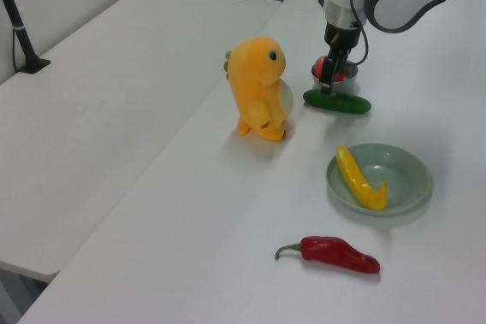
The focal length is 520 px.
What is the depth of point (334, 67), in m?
1.10
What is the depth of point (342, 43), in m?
1.09
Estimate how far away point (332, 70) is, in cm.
110.3
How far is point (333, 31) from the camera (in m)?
1.09
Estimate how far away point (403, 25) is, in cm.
93.3
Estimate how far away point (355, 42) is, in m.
1.10
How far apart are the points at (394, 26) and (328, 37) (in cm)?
19.8
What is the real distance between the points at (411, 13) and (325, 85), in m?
0.29
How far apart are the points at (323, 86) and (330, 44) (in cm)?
9.9
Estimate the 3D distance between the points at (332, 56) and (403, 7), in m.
0.23
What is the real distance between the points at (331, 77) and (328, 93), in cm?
6.2
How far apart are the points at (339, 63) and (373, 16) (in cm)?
20.7
